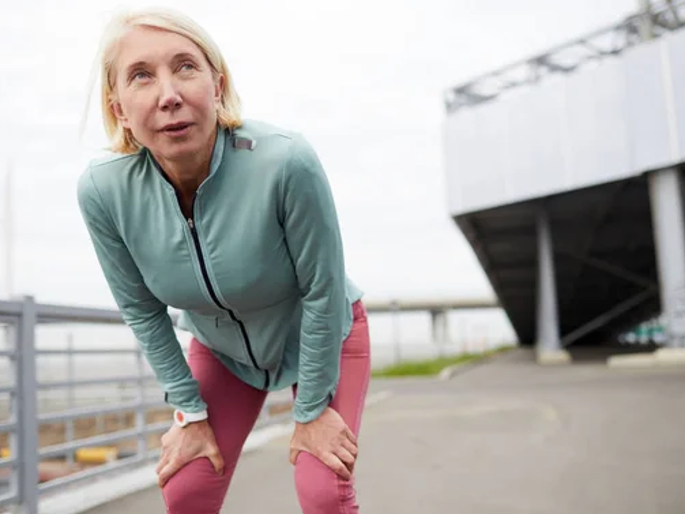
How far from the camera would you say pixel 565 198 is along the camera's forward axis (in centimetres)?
1788

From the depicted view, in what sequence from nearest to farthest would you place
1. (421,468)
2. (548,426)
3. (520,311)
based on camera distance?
(421,468) < (548,426) < (520,311)

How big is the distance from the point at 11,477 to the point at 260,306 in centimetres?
246

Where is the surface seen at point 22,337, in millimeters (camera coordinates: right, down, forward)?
(-1766, 443, 3436)

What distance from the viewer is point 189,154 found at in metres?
1.43

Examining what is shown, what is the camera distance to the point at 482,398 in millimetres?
8298

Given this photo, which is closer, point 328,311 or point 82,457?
point 328,311

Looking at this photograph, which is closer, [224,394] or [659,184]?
[224,394]

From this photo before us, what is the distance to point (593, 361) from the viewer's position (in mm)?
16471

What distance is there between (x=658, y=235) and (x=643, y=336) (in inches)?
1674

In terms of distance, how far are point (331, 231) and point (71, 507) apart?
2959 mm

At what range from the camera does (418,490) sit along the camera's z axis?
379cm

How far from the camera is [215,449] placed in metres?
1.67

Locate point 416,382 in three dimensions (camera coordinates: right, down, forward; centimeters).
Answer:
(140, 239, 1198)

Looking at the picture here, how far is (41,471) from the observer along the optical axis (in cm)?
1052

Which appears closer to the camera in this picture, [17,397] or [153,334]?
[153,334]

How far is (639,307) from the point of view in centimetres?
3362

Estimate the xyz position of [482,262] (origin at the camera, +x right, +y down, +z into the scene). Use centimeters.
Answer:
(574, 22, 2580)

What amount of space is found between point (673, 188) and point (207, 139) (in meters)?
15.1

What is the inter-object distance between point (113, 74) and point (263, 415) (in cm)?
563

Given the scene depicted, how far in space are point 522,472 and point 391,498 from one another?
99cm

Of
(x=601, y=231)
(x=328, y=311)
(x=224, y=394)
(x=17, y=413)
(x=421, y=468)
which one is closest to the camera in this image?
(x=328, y=311)

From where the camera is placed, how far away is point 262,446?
547 cm
